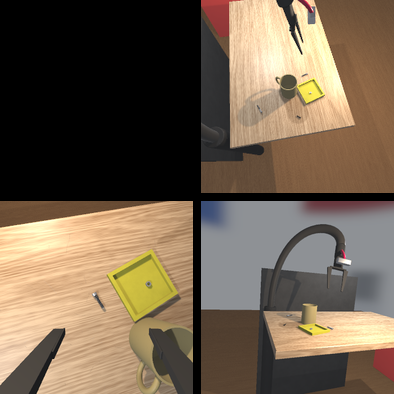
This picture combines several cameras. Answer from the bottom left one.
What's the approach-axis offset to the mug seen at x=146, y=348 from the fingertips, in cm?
Approx. 9.4 centimetres.
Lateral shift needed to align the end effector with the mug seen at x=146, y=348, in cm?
About 5.6 centimetres to the right.
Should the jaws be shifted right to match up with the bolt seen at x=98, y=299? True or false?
false
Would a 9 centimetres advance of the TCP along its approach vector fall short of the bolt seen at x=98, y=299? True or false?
true
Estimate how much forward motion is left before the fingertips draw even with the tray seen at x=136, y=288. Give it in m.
Something like 0.207 metres.
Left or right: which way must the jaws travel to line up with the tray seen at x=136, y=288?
That's right.
